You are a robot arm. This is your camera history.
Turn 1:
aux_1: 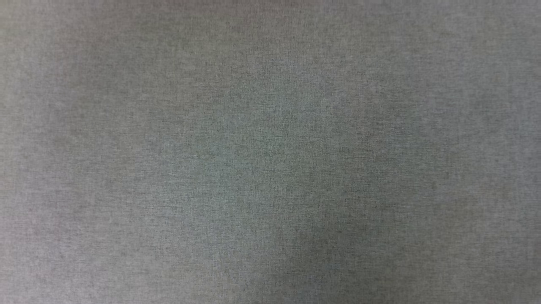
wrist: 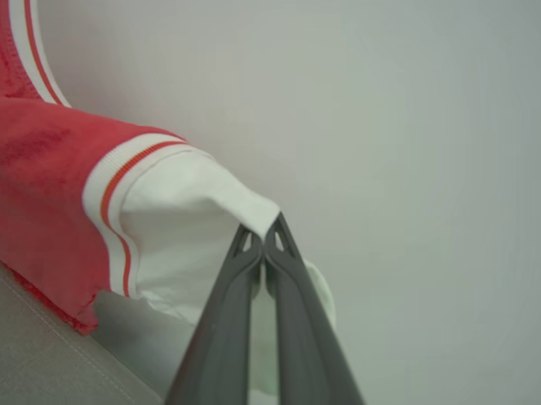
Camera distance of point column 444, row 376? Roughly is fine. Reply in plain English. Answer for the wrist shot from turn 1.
The depth is 328 millimeters.

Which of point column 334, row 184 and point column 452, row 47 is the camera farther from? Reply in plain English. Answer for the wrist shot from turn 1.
It would be point column 334, row 184.

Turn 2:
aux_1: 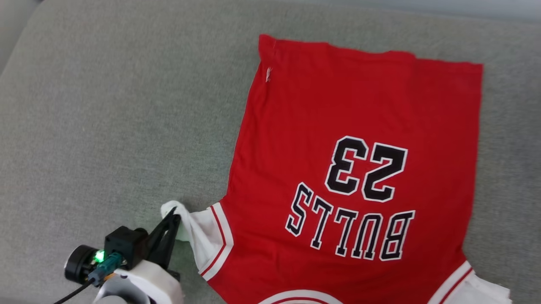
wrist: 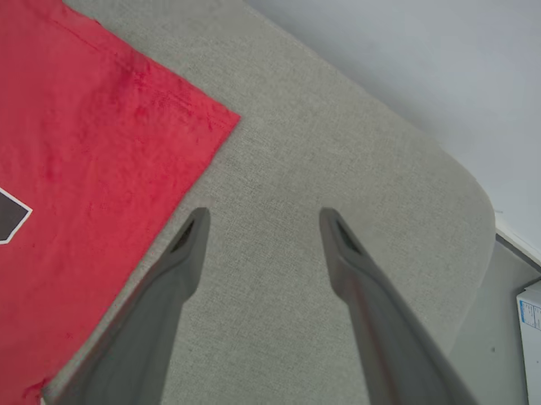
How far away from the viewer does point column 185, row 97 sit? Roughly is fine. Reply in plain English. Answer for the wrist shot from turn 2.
Depth: 236 millimeters.

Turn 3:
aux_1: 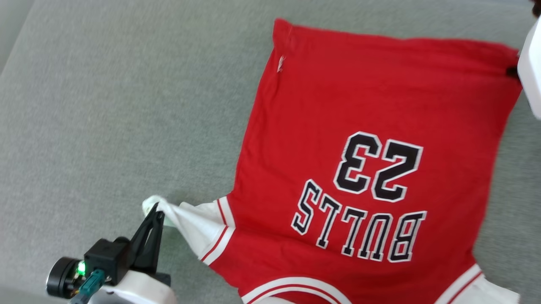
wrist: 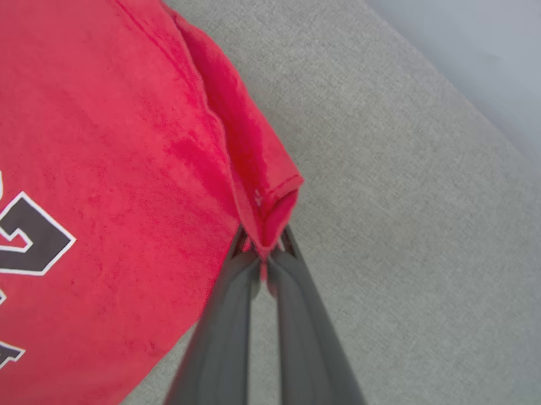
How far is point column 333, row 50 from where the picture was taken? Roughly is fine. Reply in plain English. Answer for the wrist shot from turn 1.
Somewhere near 215 millimeters.

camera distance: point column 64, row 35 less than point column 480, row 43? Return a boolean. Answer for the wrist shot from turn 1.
false

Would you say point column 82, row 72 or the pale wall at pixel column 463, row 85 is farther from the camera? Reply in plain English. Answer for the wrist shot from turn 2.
It's the pale wall at pixel column 463, row 85.

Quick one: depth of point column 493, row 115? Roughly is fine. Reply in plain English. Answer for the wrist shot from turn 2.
395 millimeters.

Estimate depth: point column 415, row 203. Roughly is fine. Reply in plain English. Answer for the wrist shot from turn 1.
Looks like 251 millimeters.

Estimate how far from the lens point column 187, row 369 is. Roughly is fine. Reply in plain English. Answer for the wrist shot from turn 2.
242 millimeters from the camera.

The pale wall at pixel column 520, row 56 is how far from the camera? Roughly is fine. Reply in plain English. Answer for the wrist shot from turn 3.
Somewhere near 287 millimeters.

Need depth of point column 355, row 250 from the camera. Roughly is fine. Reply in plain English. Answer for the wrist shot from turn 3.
199 millimeters.

